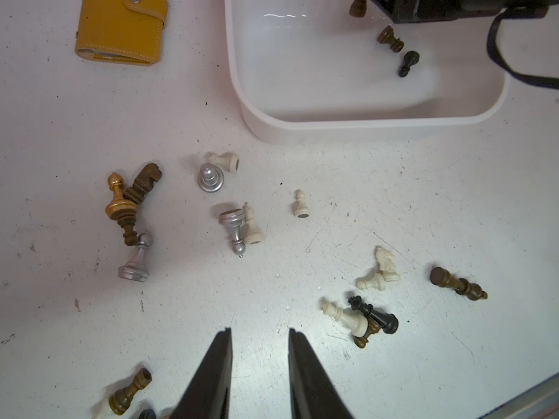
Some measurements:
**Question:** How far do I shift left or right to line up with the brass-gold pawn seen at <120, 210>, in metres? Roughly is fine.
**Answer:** Left by 0.12m.

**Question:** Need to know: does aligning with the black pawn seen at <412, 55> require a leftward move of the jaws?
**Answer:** No.

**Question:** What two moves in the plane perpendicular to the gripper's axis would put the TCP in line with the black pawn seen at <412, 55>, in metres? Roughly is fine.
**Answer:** Right by 0.17m, up by 0.11m.

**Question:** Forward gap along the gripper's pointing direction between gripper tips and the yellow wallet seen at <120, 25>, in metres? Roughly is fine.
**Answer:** About 0.22m.

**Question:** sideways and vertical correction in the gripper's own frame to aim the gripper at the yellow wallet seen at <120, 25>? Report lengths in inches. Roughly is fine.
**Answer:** Left by 5in, up by 5in.

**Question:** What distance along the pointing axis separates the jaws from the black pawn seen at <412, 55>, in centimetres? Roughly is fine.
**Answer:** About 24cm.

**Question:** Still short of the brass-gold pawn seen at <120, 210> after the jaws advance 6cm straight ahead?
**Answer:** Yes.

